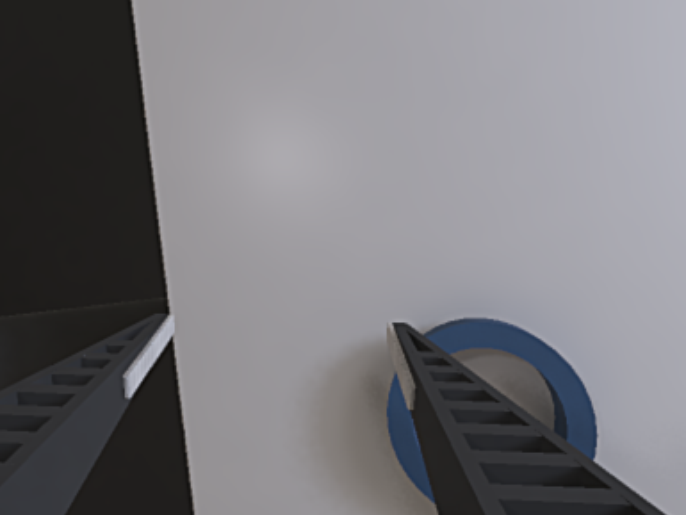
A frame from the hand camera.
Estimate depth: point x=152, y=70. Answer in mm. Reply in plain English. The estimated depth of point x=152, y=70 from the camera is 320 mm.
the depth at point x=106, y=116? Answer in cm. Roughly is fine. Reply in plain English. Looking through the camera, point x=106, y=116 is about 121 cm away.
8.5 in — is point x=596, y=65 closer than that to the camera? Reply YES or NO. NO
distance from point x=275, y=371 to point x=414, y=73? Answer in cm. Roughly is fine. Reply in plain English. Point x=275, y=371 and point x=414, y=73 are 21 cm apart.
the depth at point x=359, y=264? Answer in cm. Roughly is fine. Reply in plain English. The camera is separated from point x=359, y=264 by 29 cm.
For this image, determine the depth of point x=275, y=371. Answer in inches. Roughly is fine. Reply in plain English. Looking through the camera, point x=275, y=371 is about 12 in away.
